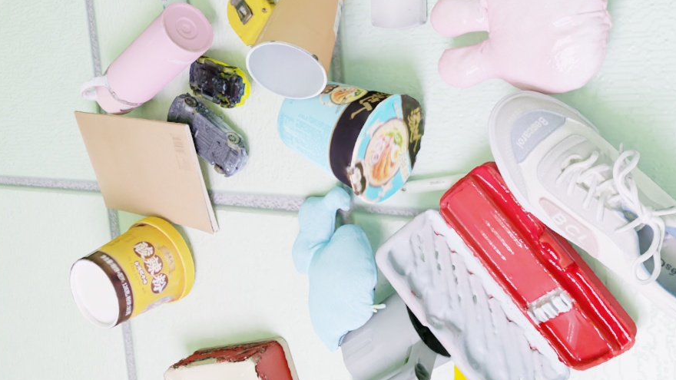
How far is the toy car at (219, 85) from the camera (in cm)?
82.8
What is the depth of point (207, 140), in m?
0.828
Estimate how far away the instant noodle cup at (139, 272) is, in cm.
89.5
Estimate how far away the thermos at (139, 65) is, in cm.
84.7
